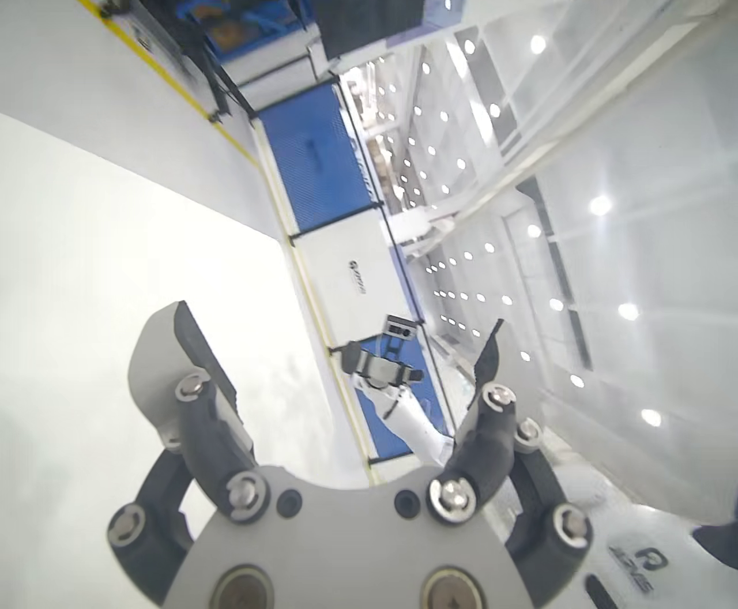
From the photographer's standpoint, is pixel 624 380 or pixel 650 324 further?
pixel 624 380

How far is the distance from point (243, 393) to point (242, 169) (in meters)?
2.62

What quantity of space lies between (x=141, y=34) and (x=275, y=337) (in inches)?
85.41

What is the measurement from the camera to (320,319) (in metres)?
3.30

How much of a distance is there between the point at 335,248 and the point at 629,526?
3095 mm

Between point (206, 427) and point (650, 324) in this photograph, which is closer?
point (206, 427)

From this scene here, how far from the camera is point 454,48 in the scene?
431.1 centimetres

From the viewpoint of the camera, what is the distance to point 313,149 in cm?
313.5

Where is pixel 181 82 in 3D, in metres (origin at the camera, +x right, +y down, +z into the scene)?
(-1.183, -1.570, 1.791)

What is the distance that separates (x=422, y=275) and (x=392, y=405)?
7.01m

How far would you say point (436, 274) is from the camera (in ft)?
23.74

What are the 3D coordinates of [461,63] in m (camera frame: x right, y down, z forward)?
(1.818, -4.117, 4.366)

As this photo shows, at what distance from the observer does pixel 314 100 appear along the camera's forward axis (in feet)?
10.09

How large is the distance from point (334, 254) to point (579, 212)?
142.25 inches

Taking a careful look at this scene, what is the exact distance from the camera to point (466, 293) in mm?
7050

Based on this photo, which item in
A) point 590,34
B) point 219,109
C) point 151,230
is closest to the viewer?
point 151,230

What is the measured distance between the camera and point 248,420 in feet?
1.36

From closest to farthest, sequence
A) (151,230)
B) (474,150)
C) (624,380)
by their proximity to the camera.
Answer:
(151,230), (624,380), (474,150)

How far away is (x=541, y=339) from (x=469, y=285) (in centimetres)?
214.7

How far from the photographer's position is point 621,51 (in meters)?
2.61

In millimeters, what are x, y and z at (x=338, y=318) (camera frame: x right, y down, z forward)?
(-173, 107, 3278)

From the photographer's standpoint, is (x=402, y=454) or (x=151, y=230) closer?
(x=151, y=230)

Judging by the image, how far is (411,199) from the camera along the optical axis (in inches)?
260.52
